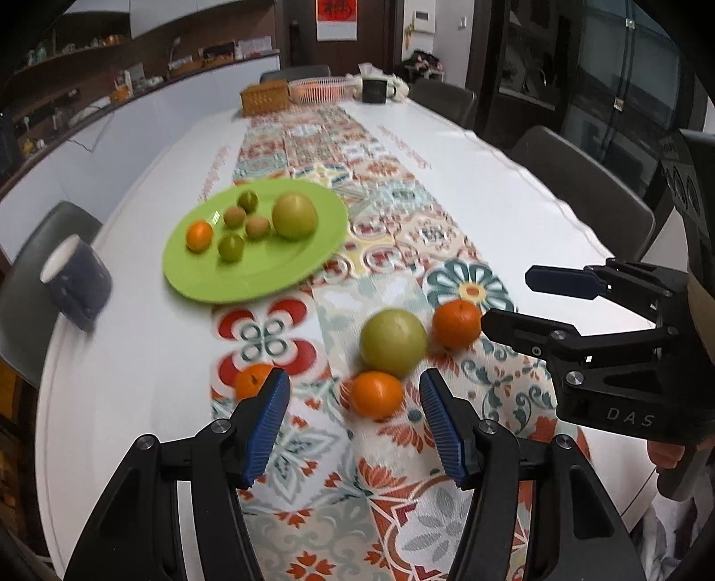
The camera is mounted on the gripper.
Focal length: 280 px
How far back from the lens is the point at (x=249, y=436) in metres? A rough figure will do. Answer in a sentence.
Along the camera's viewing axis, the point at (x=249, y=436) is 0.07 m out.
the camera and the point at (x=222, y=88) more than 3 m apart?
Nope.
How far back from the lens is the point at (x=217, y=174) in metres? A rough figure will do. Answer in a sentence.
The point at (x=217, y=174) is at a depth of 0.42 m.
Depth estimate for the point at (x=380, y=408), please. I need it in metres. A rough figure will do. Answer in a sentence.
The z-distance from the camera to the point at (x=380, y=408) is 0.16 m.
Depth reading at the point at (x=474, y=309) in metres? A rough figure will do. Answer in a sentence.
The point at (x=474, y=309) sits 0.20 m from the camera.
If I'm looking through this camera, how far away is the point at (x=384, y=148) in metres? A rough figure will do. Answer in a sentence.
The point at (x=384, y=148) appears at a camera distance of 0.47 m.
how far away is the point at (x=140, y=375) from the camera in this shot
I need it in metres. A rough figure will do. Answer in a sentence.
The z-distance from the camera to the point at (x=140, y=375) is 0.19 m.
